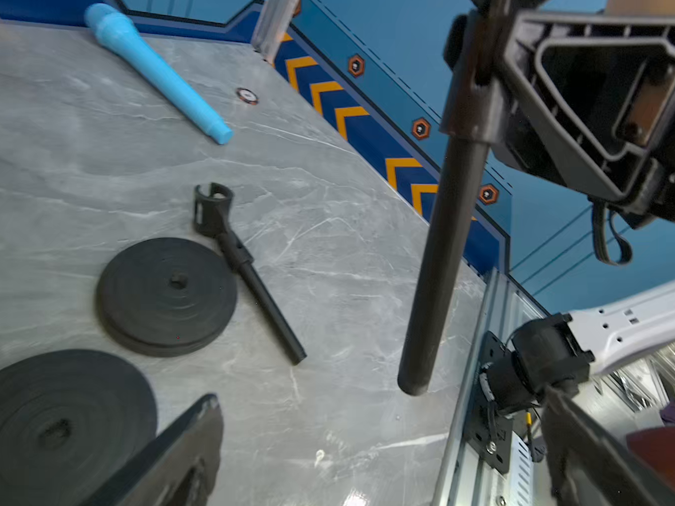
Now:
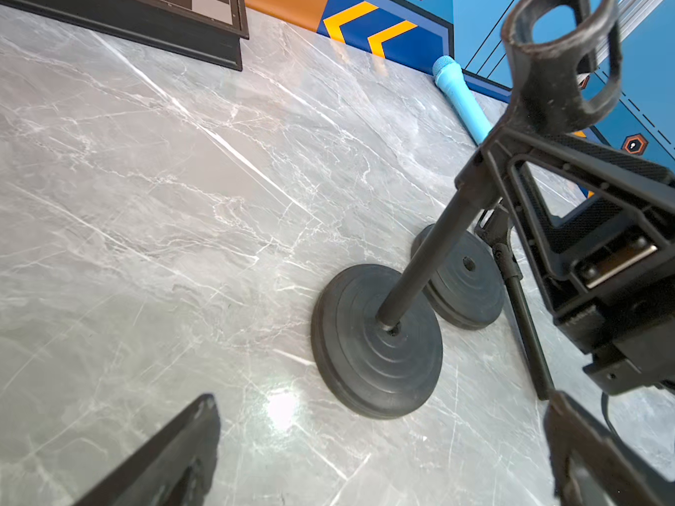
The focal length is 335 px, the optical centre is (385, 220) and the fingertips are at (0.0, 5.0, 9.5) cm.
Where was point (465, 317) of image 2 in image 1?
[184, 344]
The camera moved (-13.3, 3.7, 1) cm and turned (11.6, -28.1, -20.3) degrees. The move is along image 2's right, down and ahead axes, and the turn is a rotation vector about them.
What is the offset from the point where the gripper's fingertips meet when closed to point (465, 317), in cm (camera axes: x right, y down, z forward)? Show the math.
In image 1: (184, 344)
Lens distortion: small
With the camera's turn undone = (184, 344) rotated by (-11.6, 28.1, 20.3) degrees = (322, 353)
Parallax in x = 322 - 465 = -143 px
Pixels from centre = 322 - 385 = -63 px
Depth = (focal length * move right - pixels from centre * move ahead) / parallax = (335 * (-13.3) - (-63) * 1) / (-143) = (-4455.5 - (-63)) / (-143) = -4392.5 / (-143) = 30.7 cm
Right of the camera: about 7.4 cm
Down from the camera: about 8.4 cm
From the fingertips = (right, down, depth) - fingertips = (7.4, 8.4, 30.7) - (0.0, 5.0, 9.5) = (7.4, 3.4, 21.2) cm
Would closing now pinch that exact spot? no
